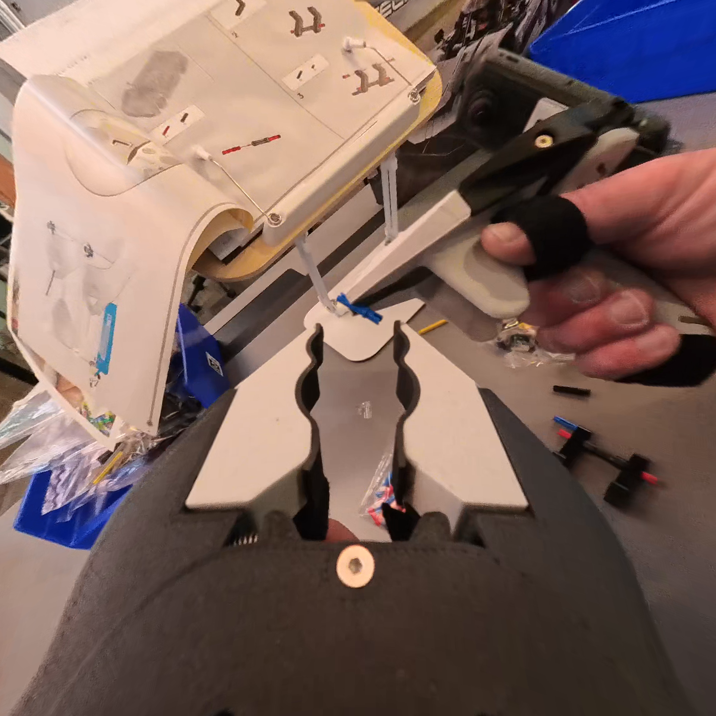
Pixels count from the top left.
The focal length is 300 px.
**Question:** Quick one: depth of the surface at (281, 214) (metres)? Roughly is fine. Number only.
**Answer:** 0.25

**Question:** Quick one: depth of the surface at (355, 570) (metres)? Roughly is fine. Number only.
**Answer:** 0.05

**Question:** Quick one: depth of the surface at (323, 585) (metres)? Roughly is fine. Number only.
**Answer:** 0.05

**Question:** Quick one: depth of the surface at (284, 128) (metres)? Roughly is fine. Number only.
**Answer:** 0.28

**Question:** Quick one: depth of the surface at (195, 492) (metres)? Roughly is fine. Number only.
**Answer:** 0.06

